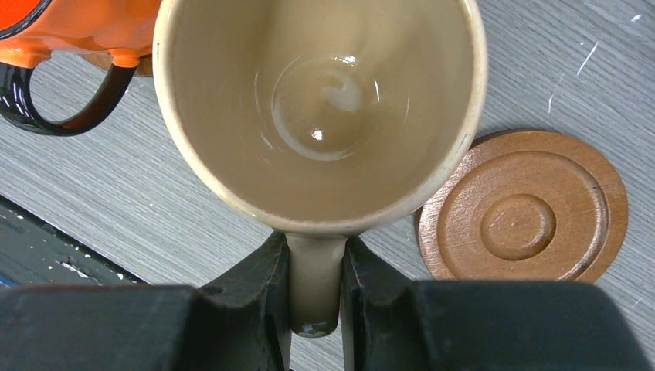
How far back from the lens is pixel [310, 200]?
11.5 centimeters

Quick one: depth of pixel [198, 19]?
9.4 centimeters

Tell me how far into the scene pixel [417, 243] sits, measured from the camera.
20.8 centimeters

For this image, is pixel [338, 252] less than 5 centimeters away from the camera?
Nope

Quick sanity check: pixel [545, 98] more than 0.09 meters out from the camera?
Yep

